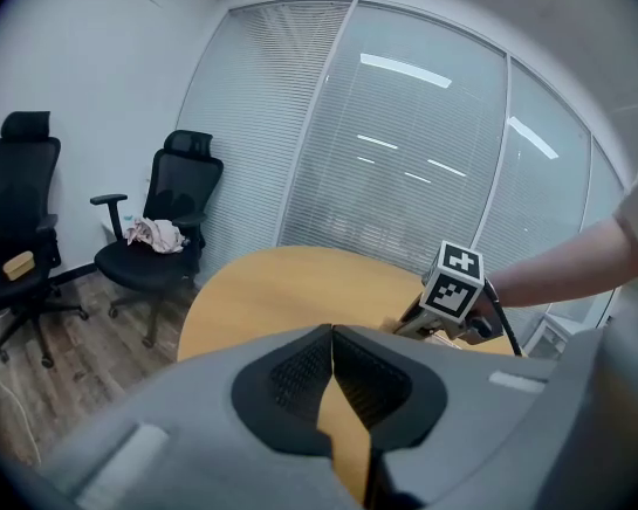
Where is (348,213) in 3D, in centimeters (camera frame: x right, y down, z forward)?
(16.0, -22.8, 93.9)

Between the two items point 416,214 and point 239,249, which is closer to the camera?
point 416,214

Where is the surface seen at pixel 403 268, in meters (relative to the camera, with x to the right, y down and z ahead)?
(0.485, 0.084, 0.957)

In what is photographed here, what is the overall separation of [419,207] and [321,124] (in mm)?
714

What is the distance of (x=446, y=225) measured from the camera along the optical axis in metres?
0.831

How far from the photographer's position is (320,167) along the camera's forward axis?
0.901 metres

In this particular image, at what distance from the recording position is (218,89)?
85.2 cm

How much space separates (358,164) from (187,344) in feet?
3.183

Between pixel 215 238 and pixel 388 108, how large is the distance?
4.541ft

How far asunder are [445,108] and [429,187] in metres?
0.487

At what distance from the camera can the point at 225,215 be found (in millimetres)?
1121

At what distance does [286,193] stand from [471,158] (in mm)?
1078

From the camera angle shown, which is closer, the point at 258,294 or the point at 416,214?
the point at 258,294

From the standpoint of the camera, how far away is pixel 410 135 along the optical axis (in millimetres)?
741

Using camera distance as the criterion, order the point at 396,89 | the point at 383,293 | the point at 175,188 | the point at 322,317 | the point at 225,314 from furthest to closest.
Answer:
the point at 175,188
the point at 396,89
the point at 383,293
the point at 322,317
the point at 225,314

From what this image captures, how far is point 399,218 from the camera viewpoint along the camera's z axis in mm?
884

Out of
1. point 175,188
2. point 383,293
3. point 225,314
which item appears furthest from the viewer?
point 175,188

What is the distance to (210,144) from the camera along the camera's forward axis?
89.0cm

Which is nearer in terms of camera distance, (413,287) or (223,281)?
(223,281)

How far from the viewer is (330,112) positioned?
795mm

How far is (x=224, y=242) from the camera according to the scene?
1186 millimetres

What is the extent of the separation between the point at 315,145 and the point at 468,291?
3.202 ft

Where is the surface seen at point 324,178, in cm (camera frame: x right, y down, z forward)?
(2.9, -42.0, 91.2)
